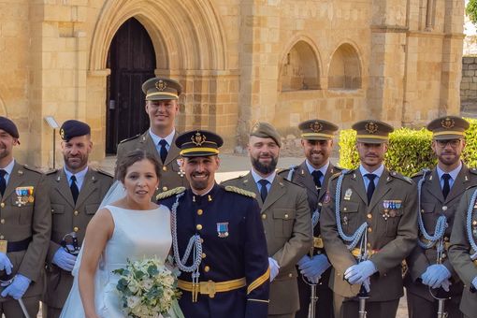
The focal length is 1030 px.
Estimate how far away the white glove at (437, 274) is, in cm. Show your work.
Endpoints: (421, 276), (451, 276)
True span ≈ 19.2 cm
Span in the image = 451 - 421 = 30 px
Depth = focal length × true span / span in the image = 1030 × 19.2 / 30 = 659.2 cm
